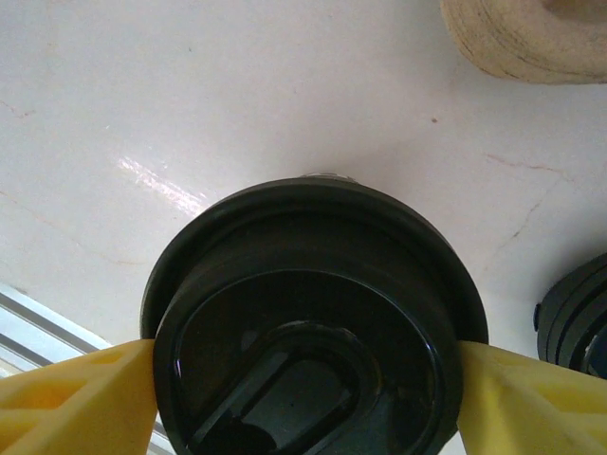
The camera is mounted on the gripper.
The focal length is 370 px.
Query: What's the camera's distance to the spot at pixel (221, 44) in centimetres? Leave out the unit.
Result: 17.7
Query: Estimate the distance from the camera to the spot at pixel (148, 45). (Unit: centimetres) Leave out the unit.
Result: 18.0
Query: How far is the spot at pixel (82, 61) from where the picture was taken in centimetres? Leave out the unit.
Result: 18.5
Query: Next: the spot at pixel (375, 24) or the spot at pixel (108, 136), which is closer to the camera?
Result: spot at pixel (375, 24)
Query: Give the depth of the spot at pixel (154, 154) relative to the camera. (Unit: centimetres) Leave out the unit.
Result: 19.6
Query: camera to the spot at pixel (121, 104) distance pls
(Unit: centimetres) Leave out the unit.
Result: 19.0
